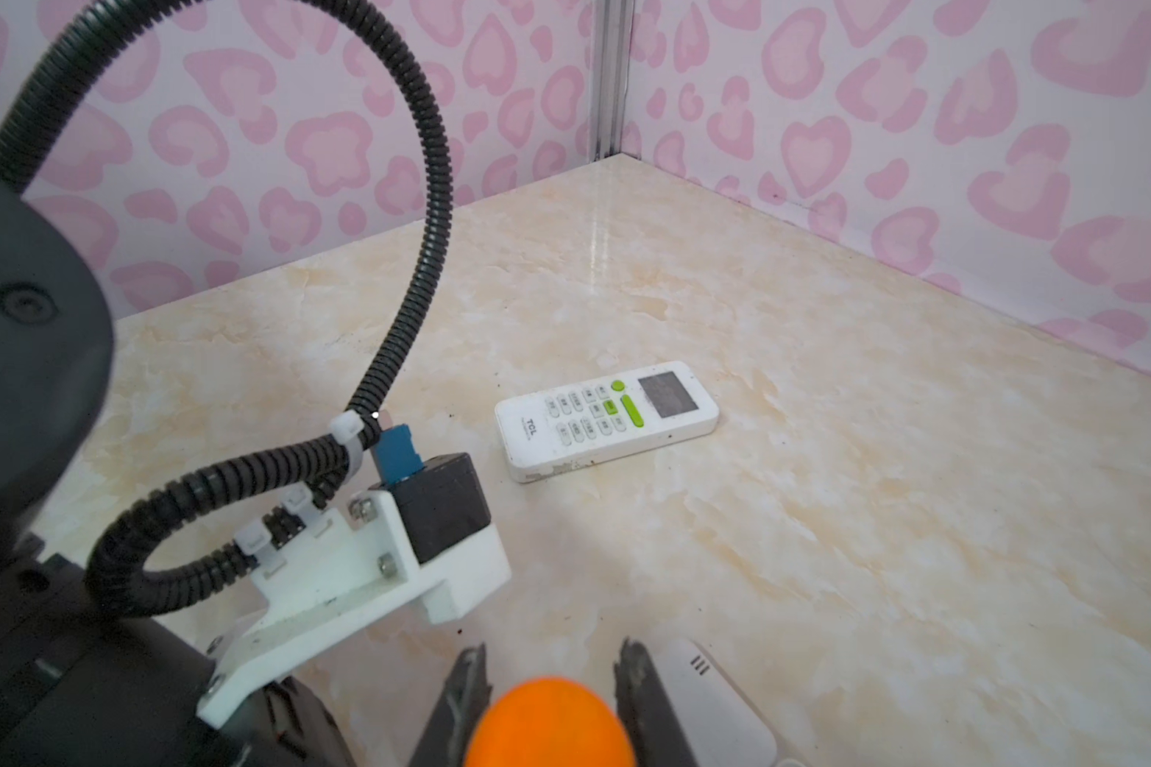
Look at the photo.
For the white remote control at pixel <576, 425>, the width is 5.4 cm.
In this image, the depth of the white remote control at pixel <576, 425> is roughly 31.0 cm.
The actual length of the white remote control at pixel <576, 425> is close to 13.9 cm.
